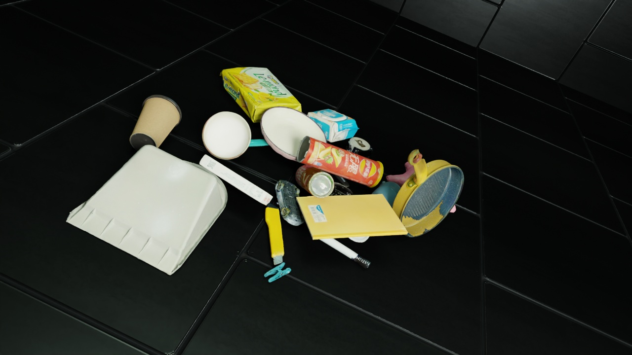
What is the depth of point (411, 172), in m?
1.154
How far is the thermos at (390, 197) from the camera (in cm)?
106.8
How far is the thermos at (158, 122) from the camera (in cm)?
104.1
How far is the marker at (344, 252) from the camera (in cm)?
95.8
